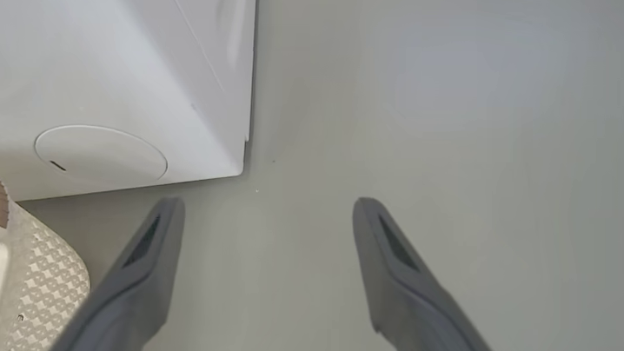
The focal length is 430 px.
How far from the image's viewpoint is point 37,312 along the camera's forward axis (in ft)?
0.94

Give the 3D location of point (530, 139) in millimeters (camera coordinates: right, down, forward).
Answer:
(170, -29, 359)

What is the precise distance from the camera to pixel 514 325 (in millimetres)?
302

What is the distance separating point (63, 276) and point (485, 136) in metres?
0.36

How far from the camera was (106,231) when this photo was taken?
1.257 feet

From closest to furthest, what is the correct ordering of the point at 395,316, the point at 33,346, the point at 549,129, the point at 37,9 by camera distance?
the point at 395,316
the point at 37,9
the point at 33,346
the point at 549,129

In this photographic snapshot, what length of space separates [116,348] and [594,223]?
34.1 cm

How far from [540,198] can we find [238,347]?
24.7cm

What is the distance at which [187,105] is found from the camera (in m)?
0.27

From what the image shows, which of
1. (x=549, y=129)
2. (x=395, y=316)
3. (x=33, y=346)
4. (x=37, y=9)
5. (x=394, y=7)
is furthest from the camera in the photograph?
(x=394, y=7)

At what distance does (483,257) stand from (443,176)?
67mm

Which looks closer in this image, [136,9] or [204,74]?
[136,9]

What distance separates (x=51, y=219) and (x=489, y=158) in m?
0.40

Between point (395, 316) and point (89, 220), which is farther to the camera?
point (89, 220)

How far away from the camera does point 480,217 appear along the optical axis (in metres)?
0.34

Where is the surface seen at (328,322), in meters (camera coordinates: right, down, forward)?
(0.011, 0.105, 0.322)

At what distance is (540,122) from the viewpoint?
1.194 ft

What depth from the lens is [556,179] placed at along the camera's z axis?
13.42 inches

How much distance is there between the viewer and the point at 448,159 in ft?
1.19

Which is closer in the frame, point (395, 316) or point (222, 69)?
point (395, 316)

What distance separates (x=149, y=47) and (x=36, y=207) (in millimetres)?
285

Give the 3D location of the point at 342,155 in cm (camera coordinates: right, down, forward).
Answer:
(2.6, -1.8, 38.3)

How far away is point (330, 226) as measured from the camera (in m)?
0.35
